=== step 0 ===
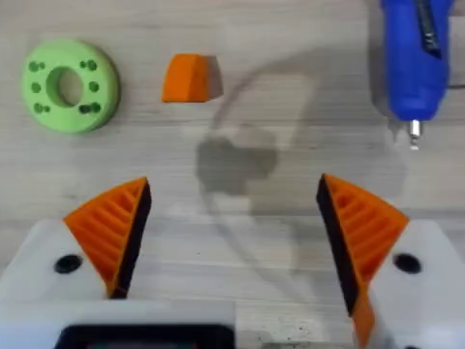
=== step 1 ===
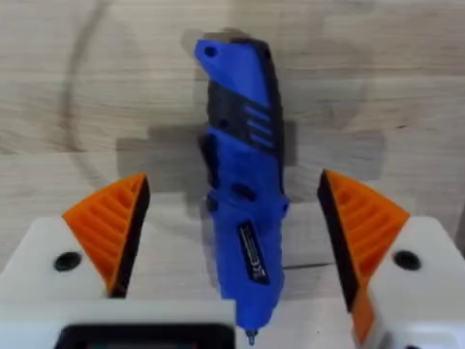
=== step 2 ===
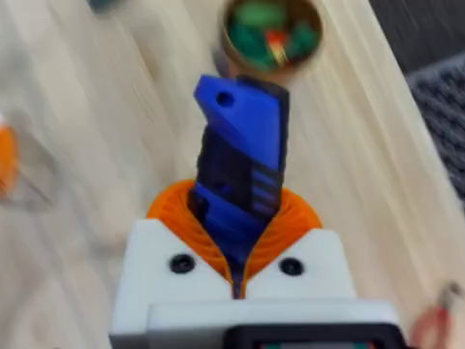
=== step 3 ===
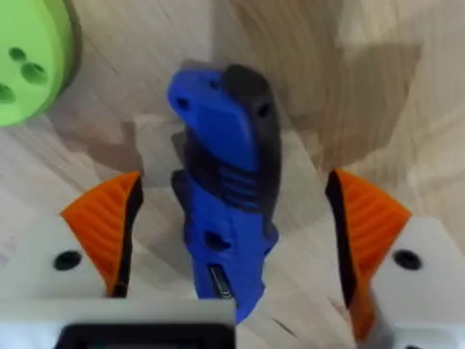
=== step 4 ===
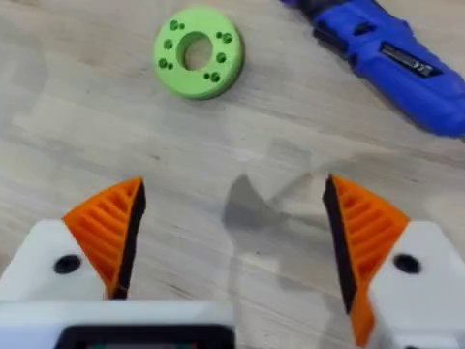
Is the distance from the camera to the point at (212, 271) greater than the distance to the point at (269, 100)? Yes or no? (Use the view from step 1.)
yes
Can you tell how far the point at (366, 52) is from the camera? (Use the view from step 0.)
31 cm
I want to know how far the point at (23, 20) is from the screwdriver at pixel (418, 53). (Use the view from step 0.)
35 cm
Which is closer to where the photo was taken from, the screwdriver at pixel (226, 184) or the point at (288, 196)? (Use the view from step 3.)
the screwdriver at pixel (226, 184)
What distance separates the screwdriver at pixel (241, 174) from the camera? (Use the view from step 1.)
22 cm
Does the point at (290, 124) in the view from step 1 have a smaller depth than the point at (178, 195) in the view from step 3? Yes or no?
no
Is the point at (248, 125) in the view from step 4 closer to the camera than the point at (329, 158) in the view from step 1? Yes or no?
no
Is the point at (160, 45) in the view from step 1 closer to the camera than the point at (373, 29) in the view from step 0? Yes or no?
yes
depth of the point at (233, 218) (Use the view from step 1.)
23 cm
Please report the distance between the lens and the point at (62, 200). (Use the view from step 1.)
25 cm
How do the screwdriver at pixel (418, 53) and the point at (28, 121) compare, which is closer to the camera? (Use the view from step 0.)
the screwdriver at pixel (418, 53)
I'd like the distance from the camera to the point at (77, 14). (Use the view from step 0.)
33 cm
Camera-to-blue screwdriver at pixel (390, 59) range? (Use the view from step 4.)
28 cm
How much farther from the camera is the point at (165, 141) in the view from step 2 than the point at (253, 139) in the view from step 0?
15 cm
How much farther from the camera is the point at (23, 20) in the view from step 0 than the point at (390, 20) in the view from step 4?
5 cm
